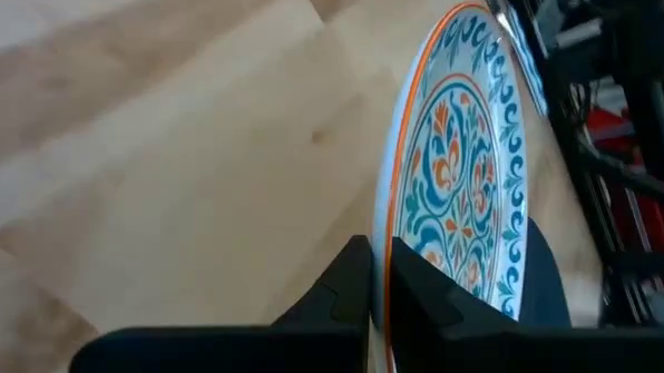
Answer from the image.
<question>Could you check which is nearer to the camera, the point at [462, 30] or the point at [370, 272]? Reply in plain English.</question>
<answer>The point at [370, 272], I think.</answer>
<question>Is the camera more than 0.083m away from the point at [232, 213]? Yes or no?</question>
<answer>yes</answer>
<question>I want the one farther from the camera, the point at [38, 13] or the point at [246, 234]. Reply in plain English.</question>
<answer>That would be the point at [246, 234].</answer>
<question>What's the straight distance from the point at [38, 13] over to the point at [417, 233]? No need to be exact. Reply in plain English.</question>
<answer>Roughly 0.16m in a straight line.</answer>
